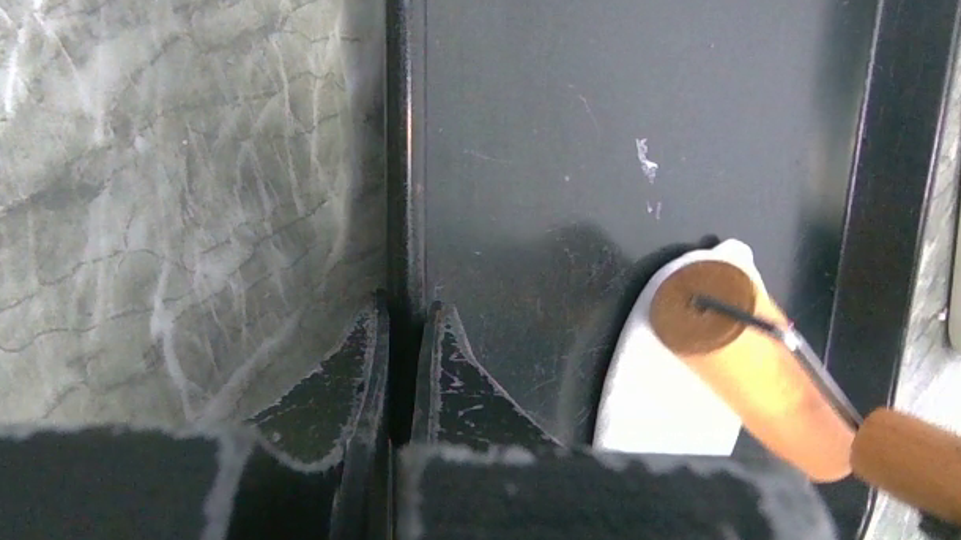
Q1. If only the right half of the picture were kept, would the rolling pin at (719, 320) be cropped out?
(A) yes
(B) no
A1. B

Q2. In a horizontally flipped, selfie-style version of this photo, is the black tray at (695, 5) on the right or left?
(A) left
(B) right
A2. A

